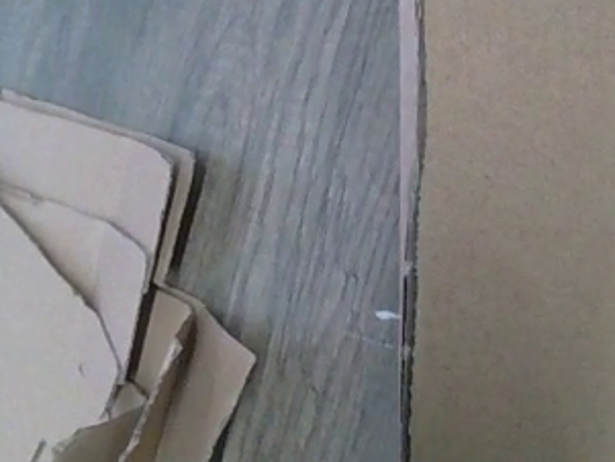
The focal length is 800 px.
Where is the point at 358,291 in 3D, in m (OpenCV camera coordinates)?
(0.019, 0.022, 0.293)

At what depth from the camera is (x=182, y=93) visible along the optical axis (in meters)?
0.370

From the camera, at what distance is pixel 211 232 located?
0.346 meters

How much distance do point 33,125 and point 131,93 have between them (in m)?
0.065

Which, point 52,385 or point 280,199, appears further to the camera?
point 52,385

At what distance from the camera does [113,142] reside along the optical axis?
38.2 cm

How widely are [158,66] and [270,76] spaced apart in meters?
0.074

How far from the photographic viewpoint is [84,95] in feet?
1.374

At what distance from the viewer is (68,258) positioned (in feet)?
1.282

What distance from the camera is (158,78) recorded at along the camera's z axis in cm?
38.3

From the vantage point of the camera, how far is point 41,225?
1.335 feet

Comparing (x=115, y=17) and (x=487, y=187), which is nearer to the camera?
(x=487, y=187)

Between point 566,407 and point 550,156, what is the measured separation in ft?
0.160

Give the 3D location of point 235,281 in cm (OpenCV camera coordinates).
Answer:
(-2.8, 2.0, 33.3)

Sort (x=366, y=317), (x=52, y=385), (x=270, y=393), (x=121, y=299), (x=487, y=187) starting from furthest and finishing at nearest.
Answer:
(x=52, y=385) → (x=121, y=299) → (x=270, y=393) → (x=366, y=317) → (x=487, y=187)

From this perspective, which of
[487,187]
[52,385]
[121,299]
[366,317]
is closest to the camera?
[487,187]

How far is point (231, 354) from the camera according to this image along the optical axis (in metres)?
0.297

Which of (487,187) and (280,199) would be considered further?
(280,199)

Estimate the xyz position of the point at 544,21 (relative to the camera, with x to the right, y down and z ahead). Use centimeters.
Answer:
(4.8, -4.2, 15.6)

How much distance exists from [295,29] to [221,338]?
0.128m

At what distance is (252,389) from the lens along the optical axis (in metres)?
0.319

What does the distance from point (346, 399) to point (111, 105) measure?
19.9 cm
